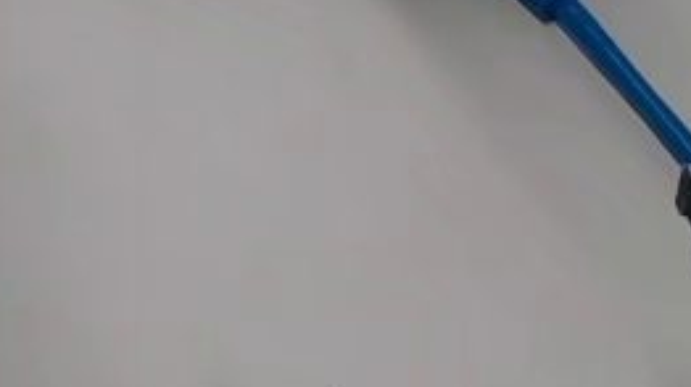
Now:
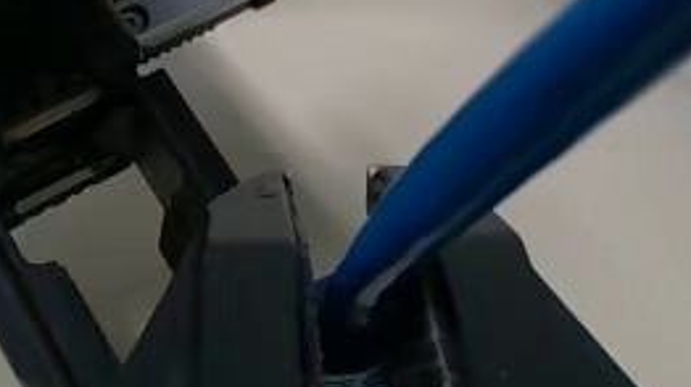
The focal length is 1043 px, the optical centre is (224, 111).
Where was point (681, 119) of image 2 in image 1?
out of view
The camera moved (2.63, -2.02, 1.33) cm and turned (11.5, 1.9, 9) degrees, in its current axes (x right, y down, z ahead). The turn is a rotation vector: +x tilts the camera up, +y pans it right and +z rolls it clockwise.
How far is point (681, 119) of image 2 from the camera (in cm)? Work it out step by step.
Match in image 1: out of view, so can't triangulate
Depth: about 23.2 cm
